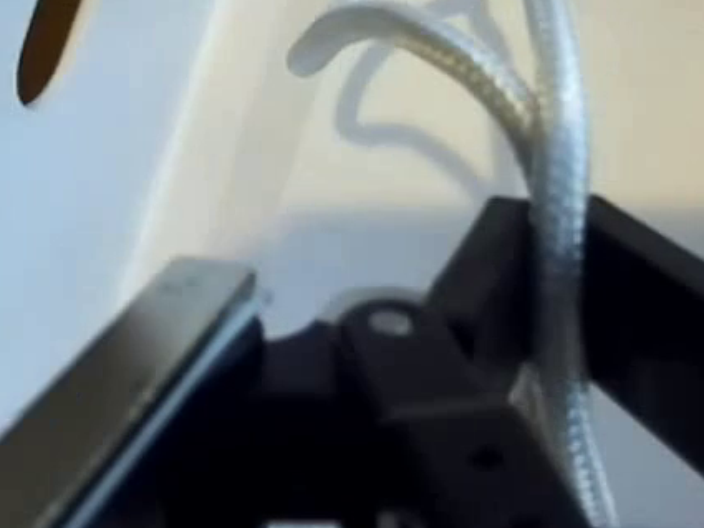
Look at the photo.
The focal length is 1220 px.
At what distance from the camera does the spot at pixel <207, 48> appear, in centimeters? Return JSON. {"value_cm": 37.8}
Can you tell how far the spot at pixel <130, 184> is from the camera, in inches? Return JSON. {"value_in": 14.3}
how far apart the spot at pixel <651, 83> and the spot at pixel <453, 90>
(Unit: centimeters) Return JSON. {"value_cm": 6.0}
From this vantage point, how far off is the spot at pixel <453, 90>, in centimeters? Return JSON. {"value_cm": 37.0}
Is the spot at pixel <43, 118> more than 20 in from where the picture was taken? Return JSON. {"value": false}
